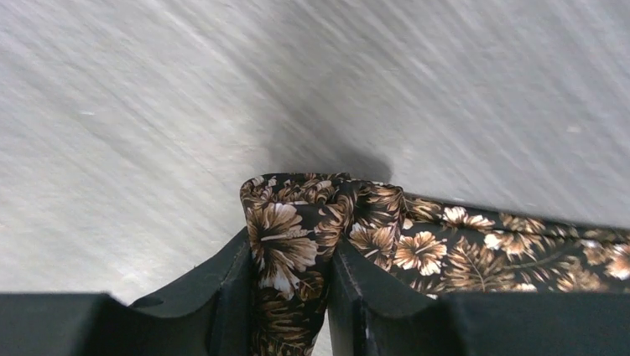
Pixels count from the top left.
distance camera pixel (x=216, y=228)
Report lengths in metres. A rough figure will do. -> 0.17 m.
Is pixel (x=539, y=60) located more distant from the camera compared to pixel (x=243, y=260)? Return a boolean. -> True
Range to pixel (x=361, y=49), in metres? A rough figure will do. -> 0.14 m.
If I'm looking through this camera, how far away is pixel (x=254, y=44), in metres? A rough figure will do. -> 0.14 m.
